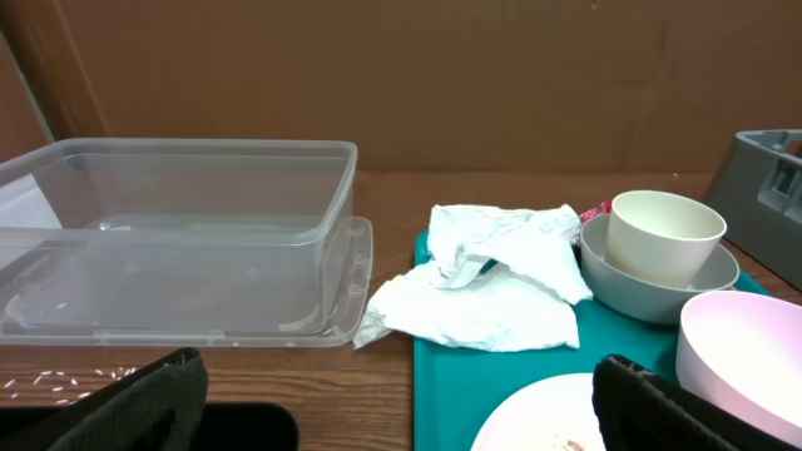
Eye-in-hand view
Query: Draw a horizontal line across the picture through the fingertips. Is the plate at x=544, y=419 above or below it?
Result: In the picture, the plate at x=544, y=419 is below the fingertips.
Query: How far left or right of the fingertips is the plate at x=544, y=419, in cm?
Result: From here, 8.6 cm to the right.
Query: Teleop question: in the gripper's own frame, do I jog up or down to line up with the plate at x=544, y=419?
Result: You'd move down.
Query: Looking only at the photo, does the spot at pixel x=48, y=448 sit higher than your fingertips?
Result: No.
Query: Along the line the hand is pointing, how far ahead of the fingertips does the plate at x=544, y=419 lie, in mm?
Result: About 97 mm, forward only.
